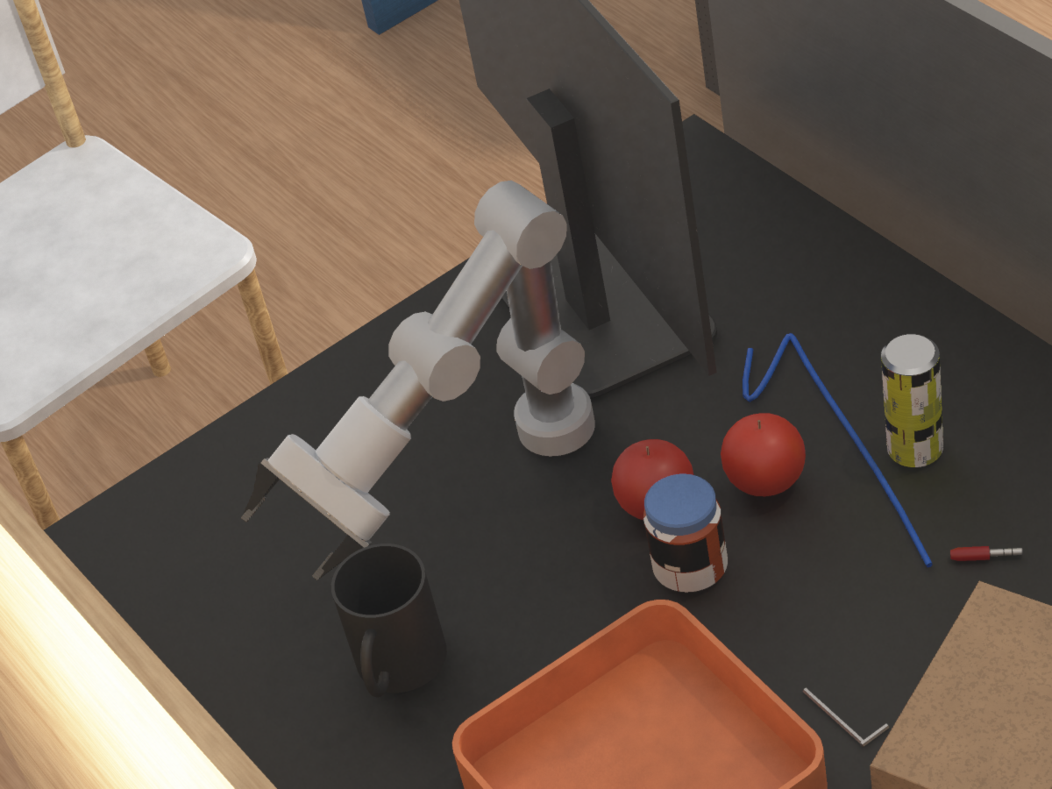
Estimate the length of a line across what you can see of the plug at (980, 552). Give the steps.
Actual span ≈ 6.5 cm
Endpoints: (950, 554), (1022, 551)
Span in the image = √((1022 - 950)² + (554 - 551)²) = 72 px
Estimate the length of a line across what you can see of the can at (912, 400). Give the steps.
Actual span ≈ 5.2 cm
Endpoints: (884, 402), (941, 399)
Span in the image = √((941 - 884)² + (402 - 399)²) = 57 px
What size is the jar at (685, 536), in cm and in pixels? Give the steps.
Actual span ≈ 11.1 cm
Endpoints: (675, 474), (694, 591)
Span in the image = √((694 - 675)² + (591 - 474)²) = 119 px
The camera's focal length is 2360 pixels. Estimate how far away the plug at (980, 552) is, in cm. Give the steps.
Distance = focal length · actual span / span in the image = 2360 · 6.5 / 72 = 213.1 cm
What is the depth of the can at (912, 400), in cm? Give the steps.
Distance = focal length · actual span / span in the image = 2360 · 5.2 / 57 = 215.3 cm
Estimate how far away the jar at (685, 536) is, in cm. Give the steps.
Distance = focal length · actual span / span in the image = 2360 · 11.1 / 119 = 220.1 cm
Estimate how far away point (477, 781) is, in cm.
200.5
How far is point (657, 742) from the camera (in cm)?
206.7
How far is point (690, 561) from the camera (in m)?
2.145
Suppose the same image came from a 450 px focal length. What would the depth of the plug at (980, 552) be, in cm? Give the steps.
Distance = focal length · actual span / span in the image = 450 · 6.5 / 72 = 40.6 cm
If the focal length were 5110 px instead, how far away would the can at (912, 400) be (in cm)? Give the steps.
Distance = focal length · actual span / span in the image = 5110 · 5.2 / 57 = 466.2 cm
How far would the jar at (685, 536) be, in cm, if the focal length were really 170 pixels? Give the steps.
Distance = focal length · actual span / span in the image = 170 · 11.1 / 119 = 15.9 cm
